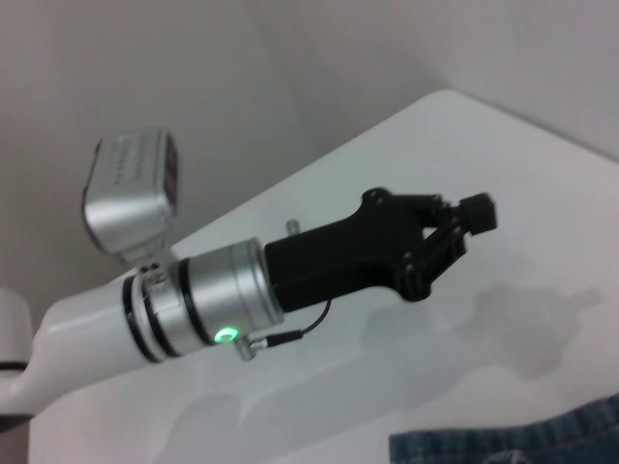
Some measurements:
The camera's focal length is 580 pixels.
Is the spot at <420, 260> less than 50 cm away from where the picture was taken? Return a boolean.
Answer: True
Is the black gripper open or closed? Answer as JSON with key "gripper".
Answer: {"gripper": "closed"}
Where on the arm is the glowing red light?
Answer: It's green, on the silver wrist section.
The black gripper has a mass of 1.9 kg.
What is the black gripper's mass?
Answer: The black gripper's mass is 1.9 kg.
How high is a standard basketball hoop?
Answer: 10 feet (about 3.05 m)
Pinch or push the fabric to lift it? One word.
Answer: Pinch
